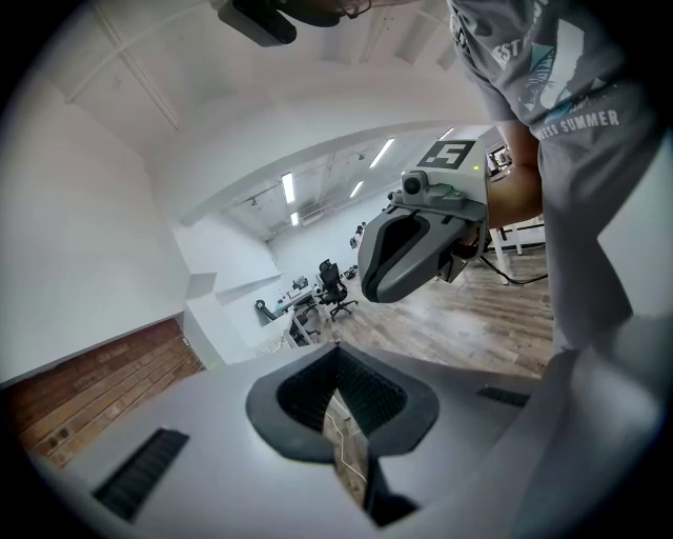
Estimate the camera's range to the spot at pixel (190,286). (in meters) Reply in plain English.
Somewhere near 0.905 meters.
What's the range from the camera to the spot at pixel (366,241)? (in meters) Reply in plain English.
Roughly 0.148 meters from the viewpoint.
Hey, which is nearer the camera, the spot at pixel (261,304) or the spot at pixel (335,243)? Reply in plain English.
The spot at pixel (261,304) is closer.
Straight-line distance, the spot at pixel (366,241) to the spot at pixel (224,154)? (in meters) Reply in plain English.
I get 1.490 meters.
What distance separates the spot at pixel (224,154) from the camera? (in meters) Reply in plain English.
0.923 meters or so.
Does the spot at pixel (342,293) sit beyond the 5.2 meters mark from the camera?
No.
